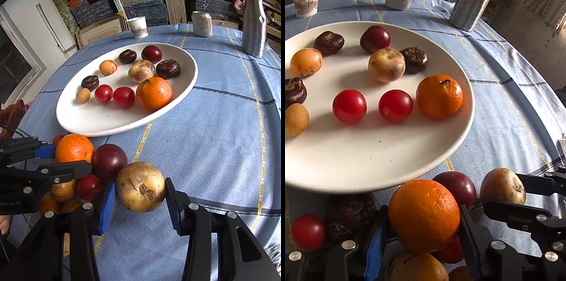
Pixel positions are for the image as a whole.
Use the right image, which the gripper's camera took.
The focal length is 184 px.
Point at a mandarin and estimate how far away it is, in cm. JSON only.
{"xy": [439, 96], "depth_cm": 15.7}
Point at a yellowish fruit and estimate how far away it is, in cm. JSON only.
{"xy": [416, 279], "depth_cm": 9.5}
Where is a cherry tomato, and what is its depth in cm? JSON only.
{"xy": [308, 231], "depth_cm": 10.1}
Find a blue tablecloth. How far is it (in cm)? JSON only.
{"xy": [509, 111], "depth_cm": 25.1}
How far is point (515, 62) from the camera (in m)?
0.34
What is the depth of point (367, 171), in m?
0.14
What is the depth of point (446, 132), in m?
0.17
